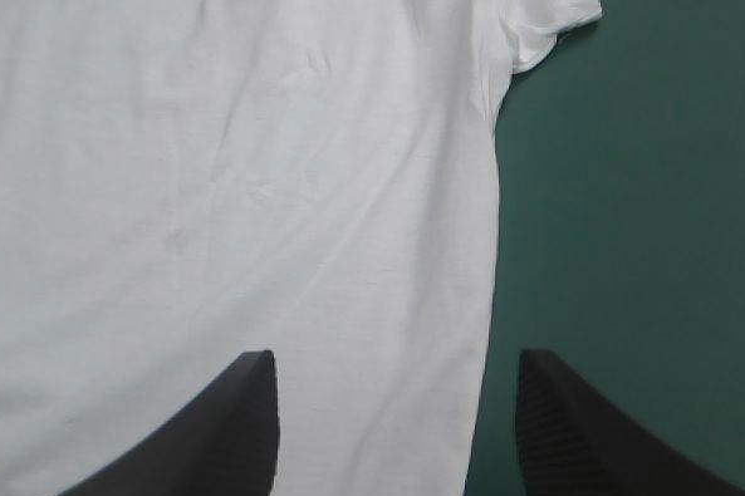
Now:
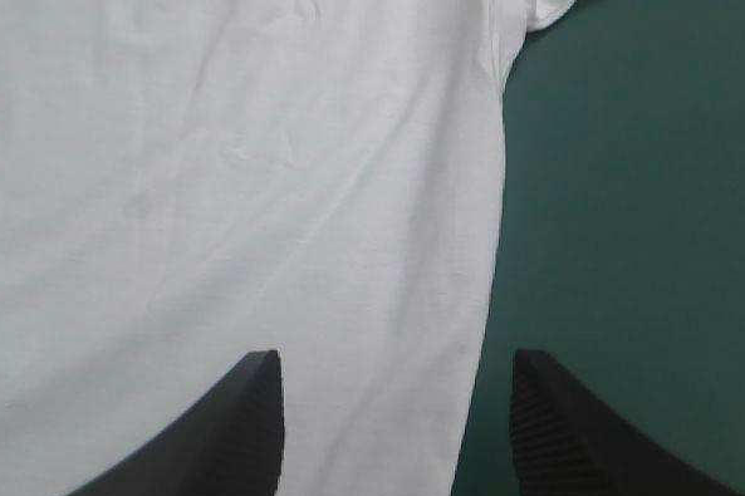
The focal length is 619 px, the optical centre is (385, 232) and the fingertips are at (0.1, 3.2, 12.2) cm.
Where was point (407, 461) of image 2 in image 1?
[425, 455]
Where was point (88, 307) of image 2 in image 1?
[134, 332]
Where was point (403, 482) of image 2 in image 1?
[422, 474]
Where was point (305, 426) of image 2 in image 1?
[333, 428]
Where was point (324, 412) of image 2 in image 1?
[349, 415]
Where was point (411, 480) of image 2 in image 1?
[429, 472]
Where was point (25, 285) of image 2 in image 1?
[76, 316]
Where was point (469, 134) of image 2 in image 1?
[466, 164]
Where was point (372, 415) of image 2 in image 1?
[391, 415]
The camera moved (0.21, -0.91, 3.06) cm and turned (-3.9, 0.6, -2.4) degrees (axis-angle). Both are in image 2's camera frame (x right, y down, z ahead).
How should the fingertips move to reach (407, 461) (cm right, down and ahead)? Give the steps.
In image 1: (425, 455)
Lens distortion: small
With the camera's turn undone = (425, 455) rotated by (3.9, -0.6, 2.4) degrees = (409, 410)
Shift in y = 410 - 461 = -51 px
Pixels from centre = 410 - 232 = 178 px
Depth = (focal length · move down - pixels from centre · move ahead) / shift = (619 · (-0.91) - 178 · 3.06) / (-51) = (-563.29 - 544.68) / (-51) = -1107.97 / (-51) = 21.7 cm
Right of the camera = (x - centre x) · depth / focal length = (407 - 385) · 21.7 / 619 = 0.8 cm
Down from the camera = (y - centre y) · depth / focal length = (461 - 232) · 21.7 / 619 = 8.0 cm
From the fingertips = (right, down, depth) - fingertips = (0.8, 8.0, 21.7) - (0.1, 3.2, 12.2) = (0.7, 4.8, 9.5) cm
Would closing now pinch that exact spot? no
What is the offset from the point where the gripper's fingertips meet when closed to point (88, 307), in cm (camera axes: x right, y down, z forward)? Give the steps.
In image 1: (134, 332)
Lens distortion: small
With the camera's turn undone = (134, 332) rotated by (3.9, -0.6, 2.4) degrees = (125, 279)
Shift in x = 125 - 88 = 37 px
Pixels from centre = 125 - 385 = -260 px
Depth = (focal length · move right - pixels from centre · move ahead) / shift = (619 · 0.21 - (-260) · 3.06) / 37 = (129.99 - (-795.6)) / 37 = 925.59 / 37 = 25.0 cm
Right of the camera = (x - centre x) · depth / focal length = (88 - 385) · 25.0 / 619 = -12.0 cm
Down from the camera = (y - centre y) · depth / focal length = (307 - 232) · 25.0 / 619 = 3.0 cm
From the fingertips = (right, down, depth) - fingertips = (-12.0, 3.0, 25.0) - (0.1, 3.2, 12.2) = (-12.1, -0.2, 12.8) cm
Would closing now pinch that exact spot? no
